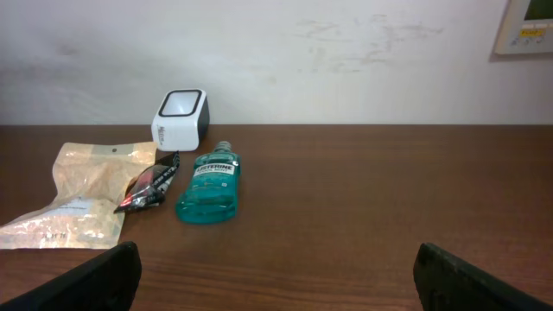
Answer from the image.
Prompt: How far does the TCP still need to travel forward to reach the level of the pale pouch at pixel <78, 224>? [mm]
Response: About 167 millimeters

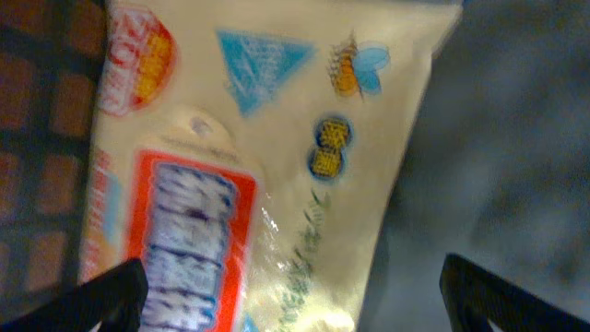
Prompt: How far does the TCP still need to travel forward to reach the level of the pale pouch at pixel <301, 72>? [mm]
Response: About 42 millimeters

